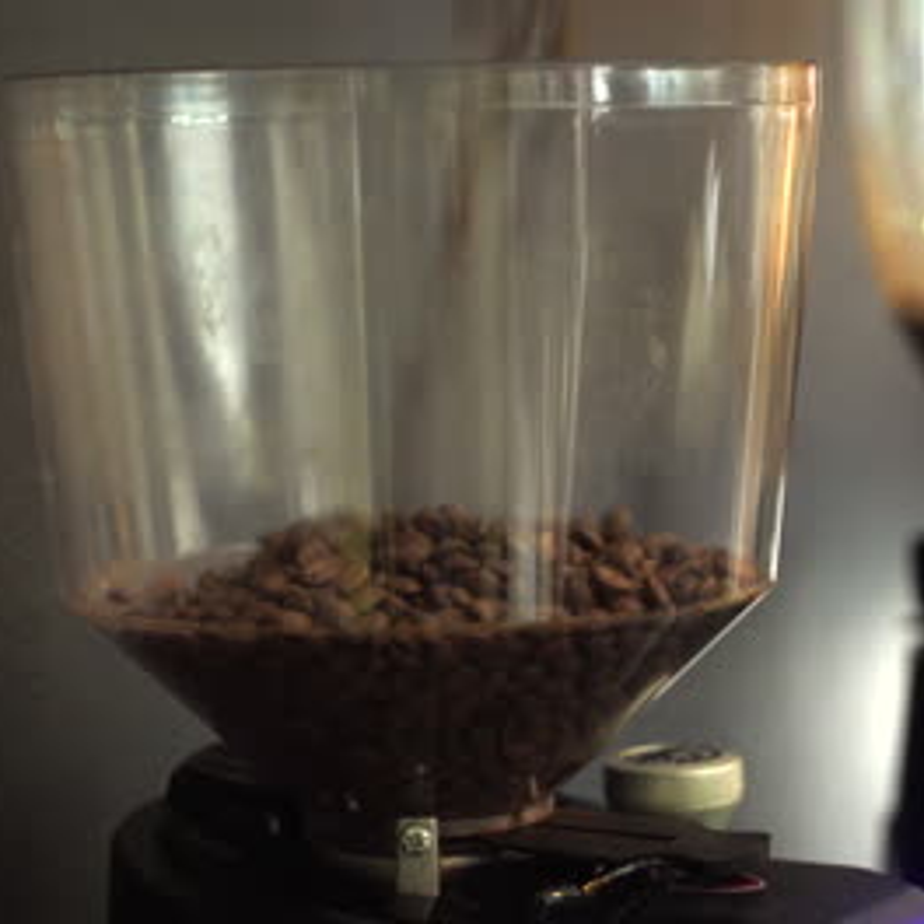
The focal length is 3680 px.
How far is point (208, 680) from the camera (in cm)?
86.9
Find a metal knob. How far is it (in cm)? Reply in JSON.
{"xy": [677, 782], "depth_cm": 94.2}
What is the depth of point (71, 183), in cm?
87.7
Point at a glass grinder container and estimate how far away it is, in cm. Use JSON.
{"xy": [414, 400], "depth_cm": 86.4}
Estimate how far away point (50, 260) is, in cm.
89.1
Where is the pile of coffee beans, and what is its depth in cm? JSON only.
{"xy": [432, 656], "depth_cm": 84.8}
